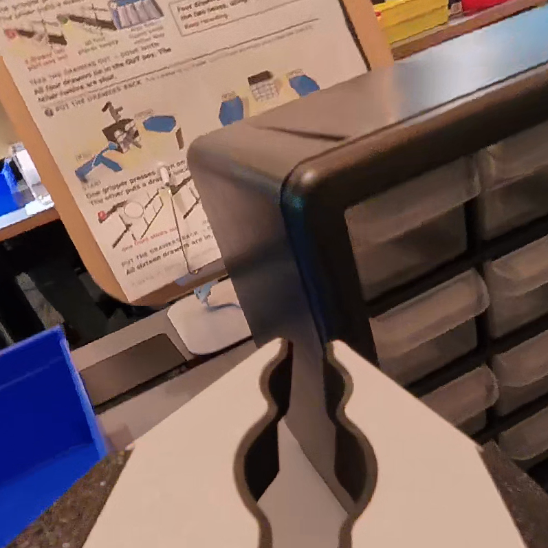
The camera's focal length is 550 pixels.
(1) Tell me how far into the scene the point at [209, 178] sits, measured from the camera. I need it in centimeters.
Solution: 28.2 centimeters
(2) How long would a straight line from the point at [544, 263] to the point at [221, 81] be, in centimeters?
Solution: 38.1 centimeters
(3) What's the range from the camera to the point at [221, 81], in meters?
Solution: 0.540 meters
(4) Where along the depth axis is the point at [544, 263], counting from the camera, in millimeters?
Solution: 229 millimeters
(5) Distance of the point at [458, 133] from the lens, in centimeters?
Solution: 19.6 centimeters
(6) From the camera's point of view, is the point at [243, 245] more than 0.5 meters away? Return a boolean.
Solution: False
